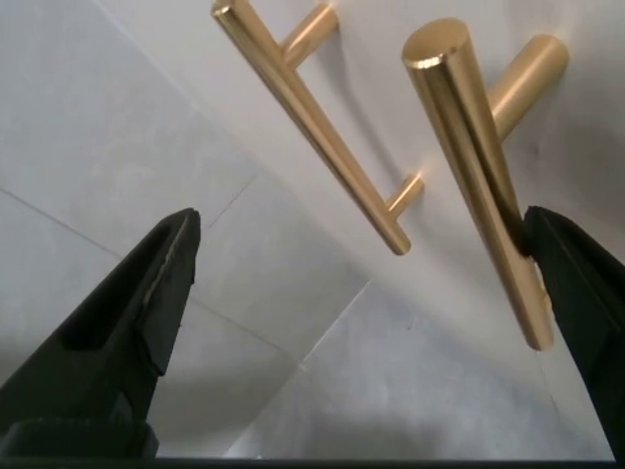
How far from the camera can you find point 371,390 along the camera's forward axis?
0.777 metres

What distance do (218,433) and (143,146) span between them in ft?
1.831

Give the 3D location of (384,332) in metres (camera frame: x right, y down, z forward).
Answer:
(0.141, 0.191, 0.819)

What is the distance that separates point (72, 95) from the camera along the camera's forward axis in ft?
1.422

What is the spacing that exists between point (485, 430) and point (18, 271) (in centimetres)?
66.5

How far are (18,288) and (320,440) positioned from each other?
0.554 m

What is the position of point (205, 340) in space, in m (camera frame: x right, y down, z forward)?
(-0.167, 0.166, 0.672)

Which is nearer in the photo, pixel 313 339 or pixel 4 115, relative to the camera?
pixel 4 115

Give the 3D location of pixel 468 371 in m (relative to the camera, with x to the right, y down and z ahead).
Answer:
(0.263, 0.232, 0.704)

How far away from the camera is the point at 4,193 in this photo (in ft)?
1.456

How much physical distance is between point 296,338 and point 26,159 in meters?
0.504

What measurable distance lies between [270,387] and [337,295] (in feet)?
0.724

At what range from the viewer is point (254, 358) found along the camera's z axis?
2.463ft

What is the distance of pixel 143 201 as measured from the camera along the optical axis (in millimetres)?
520

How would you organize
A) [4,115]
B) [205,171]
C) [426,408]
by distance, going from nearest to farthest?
[4,115] < [205,171] < [426,408]

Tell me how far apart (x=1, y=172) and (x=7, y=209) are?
4.0 centimetres

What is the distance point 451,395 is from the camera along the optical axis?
0.698m

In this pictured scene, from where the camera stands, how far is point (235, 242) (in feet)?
2.015

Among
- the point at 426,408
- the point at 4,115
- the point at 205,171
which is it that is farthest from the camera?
the point at 426,408

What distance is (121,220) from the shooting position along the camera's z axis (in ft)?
1.697

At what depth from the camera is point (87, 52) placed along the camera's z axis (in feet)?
1.389

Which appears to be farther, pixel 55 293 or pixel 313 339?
pixel 313 339

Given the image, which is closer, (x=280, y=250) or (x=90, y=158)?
(x=90, y=158)
